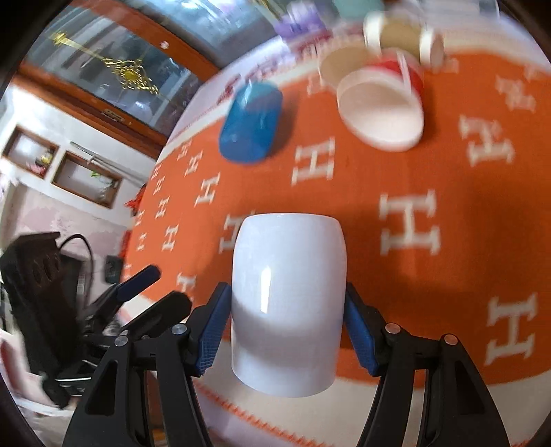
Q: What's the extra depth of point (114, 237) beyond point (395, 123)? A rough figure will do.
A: 46 inches more distance.
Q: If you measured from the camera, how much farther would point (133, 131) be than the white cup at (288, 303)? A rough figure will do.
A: Just about 34 inches.
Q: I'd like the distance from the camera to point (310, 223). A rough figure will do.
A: Depth: 4 inches.
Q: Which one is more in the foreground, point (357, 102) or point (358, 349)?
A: Point (358, 349), it seems.
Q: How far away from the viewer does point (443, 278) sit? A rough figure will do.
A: About 4 inches from the camera.
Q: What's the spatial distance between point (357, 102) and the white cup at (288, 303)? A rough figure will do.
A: Best guess: 6 inches.
